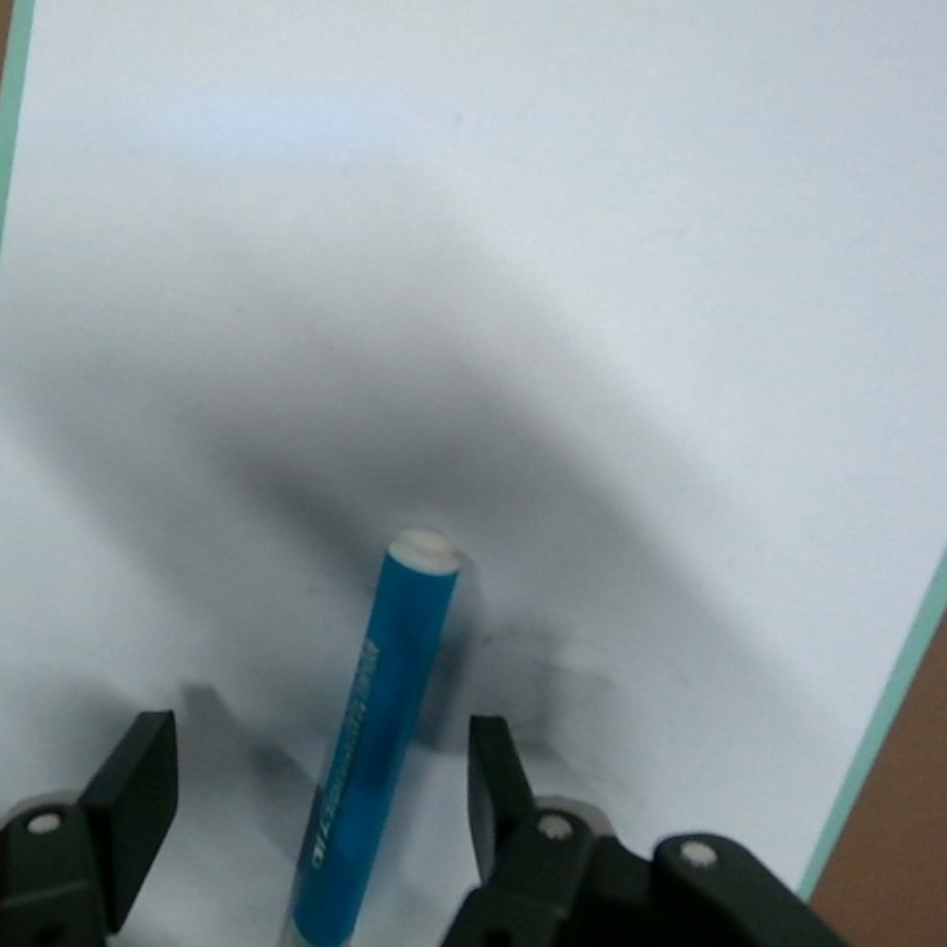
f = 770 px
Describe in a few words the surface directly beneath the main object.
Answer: A flat white surface with green edges
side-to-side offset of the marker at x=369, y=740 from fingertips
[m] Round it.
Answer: Right: 0.01 metres.
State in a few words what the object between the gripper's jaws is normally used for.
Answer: Writing or drawing
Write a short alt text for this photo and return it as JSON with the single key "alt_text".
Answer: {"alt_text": "A blue marker with a white end lies on a white surface between two black gripper jaws."}
